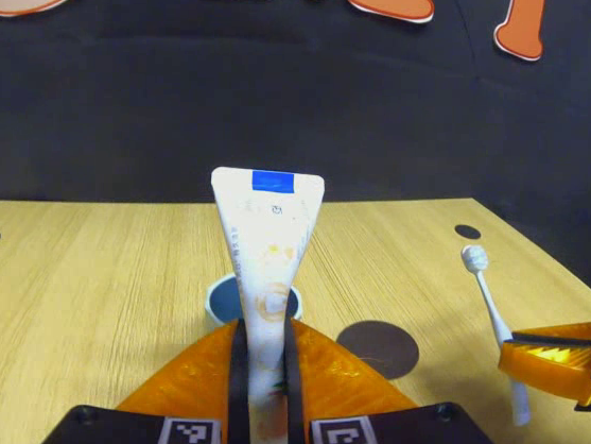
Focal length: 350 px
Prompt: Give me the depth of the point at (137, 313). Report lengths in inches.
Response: 14.3 in

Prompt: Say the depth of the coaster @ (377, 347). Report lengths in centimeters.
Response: 36.8 cm

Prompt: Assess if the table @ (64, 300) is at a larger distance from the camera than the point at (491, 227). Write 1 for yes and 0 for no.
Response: 0

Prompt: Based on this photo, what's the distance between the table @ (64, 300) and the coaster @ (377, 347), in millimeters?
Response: 393 mm

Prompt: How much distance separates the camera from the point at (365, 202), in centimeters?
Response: 69.3 cm

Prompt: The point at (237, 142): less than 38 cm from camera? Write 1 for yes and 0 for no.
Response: 0

